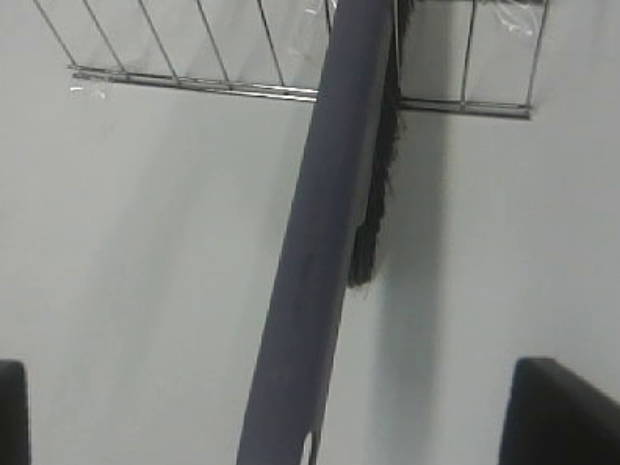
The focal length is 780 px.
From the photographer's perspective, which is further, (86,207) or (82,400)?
(86,207)

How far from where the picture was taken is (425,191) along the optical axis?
0.456 m

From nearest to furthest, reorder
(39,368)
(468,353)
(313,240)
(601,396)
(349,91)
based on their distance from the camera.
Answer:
(601,396) < (313,240) < (349,91) < (468,353) < (39,368)

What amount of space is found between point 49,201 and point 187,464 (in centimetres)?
19.0

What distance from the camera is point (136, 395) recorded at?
0.441 m

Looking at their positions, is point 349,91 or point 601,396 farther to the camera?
point 349,91

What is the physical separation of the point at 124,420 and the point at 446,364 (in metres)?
0.180

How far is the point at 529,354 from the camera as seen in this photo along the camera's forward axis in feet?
1.362

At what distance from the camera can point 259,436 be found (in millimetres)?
290

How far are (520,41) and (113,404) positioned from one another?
0.322 metres

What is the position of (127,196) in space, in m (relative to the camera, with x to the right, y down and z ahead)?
(-0.115, -0.023, 0.486)

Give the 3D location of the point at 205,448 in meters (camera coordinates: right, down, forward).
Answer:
(-0.056, 0.117, 0.425)

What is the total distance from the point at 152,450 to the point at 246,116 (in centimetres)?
20.8

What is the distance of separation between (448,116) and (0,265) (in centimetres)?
29.1

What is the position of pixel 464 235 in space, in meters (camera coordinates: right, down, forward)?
(0.086, 0.002, 0.443)

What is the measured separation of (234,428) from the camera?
0.426 meters

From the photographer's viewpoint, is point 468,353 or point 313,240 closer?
point 313,240

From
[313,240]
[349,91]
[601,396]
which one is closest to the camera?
[601,396]

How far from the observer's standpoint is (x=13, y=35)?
0.545 meters

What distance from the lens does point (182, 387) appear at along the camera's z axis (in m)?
0.438

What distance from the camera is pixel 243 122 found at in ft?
1.615

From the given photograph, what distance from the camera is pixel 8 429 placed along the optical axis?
108 mm

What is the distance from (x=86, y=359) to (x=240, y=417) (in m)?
0.099
